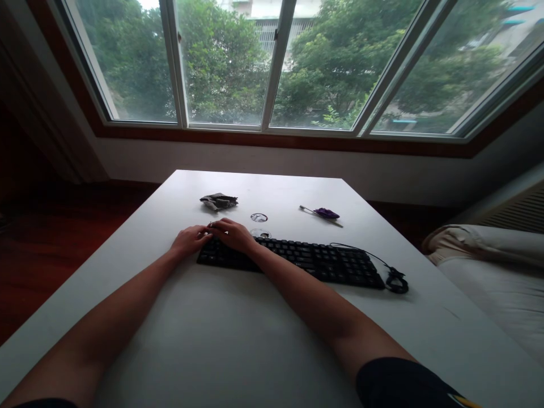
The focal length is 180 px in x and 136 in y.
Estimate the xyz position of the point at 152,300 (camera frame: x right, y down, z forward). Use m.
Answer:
(-0.242, 0.264, 0.313)

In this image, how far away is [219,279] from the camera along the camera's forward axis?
1.293 ft

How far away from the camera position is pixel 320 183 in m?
1.023

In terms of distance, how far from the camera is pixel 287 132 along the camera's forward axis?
1.589 metres

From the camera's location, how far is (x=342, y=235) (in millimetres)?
641

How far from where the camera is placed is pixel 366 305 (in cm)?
44.4

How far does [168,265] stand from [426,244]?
1.905m

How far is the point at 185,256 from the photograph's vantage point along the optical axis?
0.397 m

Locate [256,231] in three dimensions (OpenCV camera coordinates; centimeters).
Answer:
(-5.2, 11.8, 57.5)

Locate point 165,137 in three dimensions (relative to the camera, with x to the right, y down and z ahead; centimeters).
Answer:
(-111.6, -95.4, 165.5)

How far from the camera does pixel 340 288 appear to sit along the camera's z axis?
1.497 feet

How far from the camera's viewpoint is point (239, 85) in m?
5.790

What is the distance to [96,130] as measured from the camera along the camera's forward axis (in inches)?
51.67

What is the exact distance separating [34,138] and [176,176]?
1738 millimetres

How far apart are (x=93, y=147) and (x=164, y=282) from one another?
2.235 m

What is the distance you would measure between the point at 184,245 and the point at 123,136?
1984 millimetres

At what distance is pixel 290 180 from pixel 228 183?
1.167 feet
